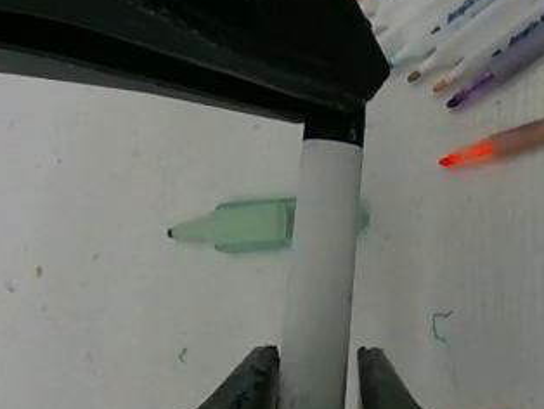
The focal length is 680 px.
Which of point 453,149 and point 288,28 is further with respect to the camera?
point 453,149

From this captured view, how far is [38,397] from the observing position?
425 mm

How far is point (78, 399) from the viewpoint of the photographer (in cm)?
40.8

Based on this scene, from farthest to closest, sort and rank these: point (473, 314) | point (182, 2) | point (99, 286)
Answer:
point (99, 286)
point (473, 314)
point (182, 2)

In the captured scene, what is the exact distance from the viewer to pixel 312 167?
0.447ft

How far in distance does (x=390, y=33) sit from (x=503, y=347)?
0.533ft

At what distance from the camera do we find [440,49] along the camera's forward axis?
320mm

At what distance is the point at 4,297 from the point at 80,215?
0.259 feet

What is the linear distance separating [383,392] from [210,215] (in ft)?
0.876

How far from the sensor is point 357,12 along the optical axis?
13.2 centimetres

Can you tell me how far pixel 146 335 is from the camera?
0.390 meters

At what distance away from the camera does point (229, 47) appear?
0.111 metres

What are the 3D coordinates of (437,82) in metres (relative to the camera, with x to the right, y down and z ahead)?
(0.081, -0.059, 0.325)

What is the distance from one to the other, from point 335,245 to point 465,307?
0.608 ft

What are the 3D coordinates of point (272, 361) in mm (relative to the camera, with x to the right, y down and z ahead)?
(0, 31, 135)

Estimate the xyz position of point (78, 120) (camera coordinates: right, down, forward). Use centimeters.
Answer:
(-12.1, -5.3, 45.1)

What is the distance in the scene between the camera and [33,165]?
46.5cm

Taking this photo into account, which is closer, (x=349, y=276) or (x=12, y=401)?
(x=349, y=276)

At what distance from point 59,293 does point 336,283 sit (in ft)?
1.094

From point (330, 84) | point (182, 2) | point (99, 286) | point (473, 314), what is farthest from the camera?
point (99, 286)

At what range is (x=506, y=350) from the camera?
11.17 inches

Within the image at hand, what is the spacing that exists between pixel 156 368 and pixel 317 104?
0.915ft
